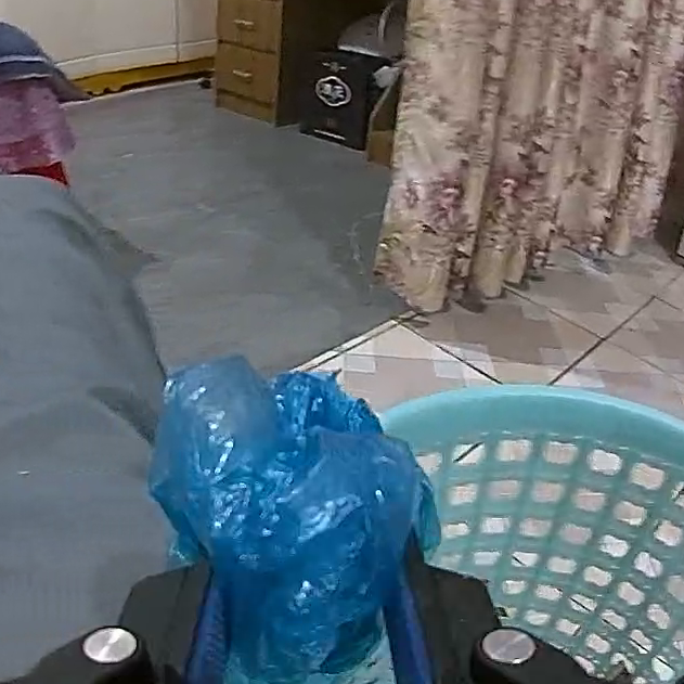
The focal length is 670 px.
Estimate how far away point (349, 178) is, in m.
1.908
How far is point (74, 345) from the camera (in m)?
0.321
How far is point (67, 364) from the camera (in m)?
0.306
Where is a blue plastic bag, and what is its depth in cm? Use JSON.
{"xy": [281, 478], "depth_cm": 9.9}
